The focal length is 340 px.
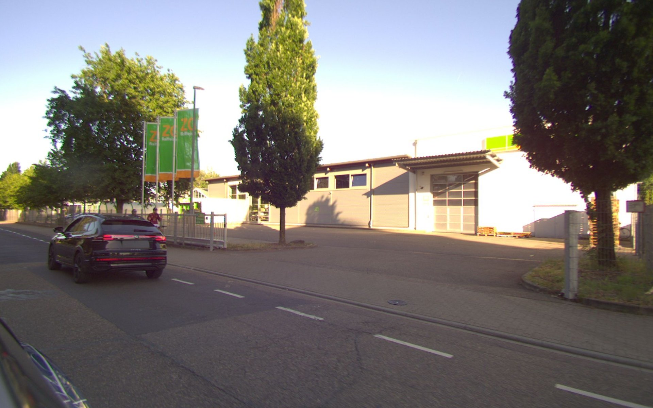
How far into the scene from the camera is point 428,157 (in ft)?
86.1

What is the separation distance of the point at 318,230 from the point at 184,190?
37.3 feet

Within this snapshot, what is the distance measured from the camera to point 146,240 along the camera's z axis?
21.0 ft

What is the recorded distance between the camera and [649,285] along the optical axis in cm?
588

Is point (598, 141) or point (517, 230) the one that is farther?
point (517, 230)

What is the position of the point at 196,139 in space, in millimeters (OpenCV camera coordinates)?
(-6496, -3165, 17587)

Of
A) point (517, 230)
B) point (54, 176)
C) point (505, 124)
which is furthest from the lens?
point (54, 176)

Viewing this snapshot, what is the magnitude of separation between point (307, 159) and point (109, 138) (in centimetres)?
1567

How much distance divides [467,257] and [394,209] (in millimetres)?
19877

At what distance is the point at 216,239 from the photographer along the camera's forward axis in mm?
14510

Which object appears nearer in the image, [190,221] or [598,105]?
[598,105]

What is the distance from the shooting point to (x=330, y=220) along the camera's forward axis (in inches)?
1455

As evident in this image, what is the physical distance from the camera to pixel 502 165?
2576 centimetres

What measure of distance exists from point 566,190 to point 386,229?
1357cm

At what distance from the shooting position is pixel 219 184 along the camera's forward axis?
5172 cm

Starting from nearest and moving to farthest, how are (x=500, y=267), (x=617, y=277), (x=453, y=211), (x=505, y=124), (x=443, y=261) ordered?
(x=617, y=277) → (x=500, y=267) → (x=443, y=261) → (x=505, y=124) → (x=453, y=211)

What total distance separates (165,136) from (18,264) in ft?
37.0

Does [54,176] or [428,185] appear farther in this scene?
[54,176]

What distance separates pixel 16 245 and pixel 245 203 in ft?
125

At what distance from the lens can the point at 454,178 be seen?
3377 centimetres

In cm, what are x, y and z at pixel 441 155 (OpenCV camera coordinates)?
(903, -345, 2560)

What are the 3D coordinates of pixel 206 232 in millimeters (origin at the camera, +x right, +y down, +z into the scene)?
(-4902, 1214, 14465)

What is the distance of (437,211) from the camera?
29246 mm
